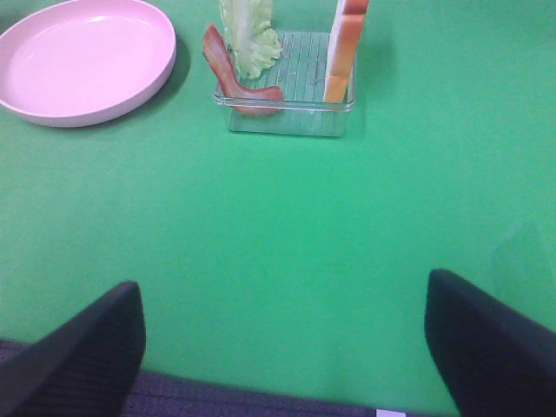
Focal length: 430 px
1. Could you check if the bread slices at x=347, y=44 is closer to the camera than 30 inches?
Yes.
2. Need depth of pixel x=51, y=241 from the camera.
14.7 inches.
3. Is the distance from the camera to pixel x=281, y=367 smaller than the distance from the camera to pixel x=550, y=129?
Yes.
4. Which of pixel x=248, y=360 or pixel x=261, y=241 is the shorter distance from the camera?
Pixel x=248, y=360.
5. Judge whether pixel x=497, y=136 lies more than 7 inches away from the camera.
Yes.
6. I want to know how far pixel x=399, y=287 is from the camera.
13.5 inches.
